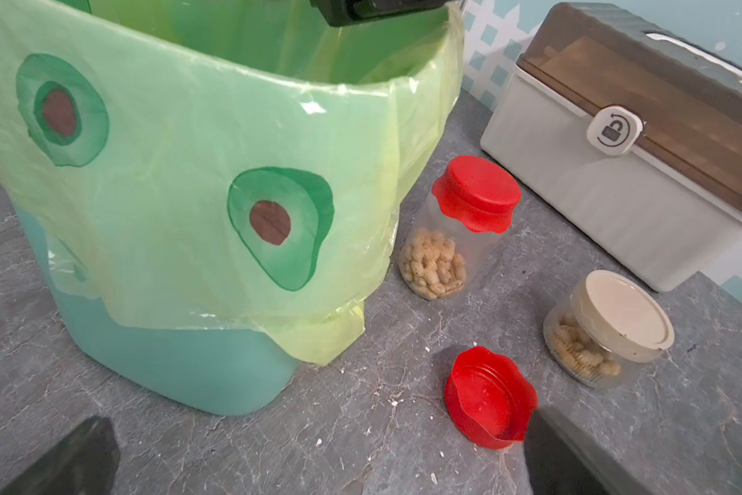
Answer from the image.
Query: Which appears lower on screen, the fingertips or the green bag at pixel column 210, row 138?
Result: In the image, the fingertips appear lower than the green bag at pixel column 210, row 138.
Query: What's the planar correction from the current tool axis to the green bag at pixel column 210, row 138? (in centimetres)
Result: Move the gripper 3.2 cm left and 5.1 cm up.
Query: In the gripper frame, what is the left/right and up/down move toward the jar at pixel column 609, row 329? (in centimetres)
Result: To line the gripper up with the jar at pixel column 609, row 329 in its own frame, it should move 25.2 cm right and 15.6 cm down.
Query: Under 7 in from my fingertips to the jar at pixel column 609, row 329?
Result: no
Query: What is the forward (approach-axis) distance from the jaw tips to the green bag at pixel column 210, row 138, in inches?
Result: Approx. 2.2 in.
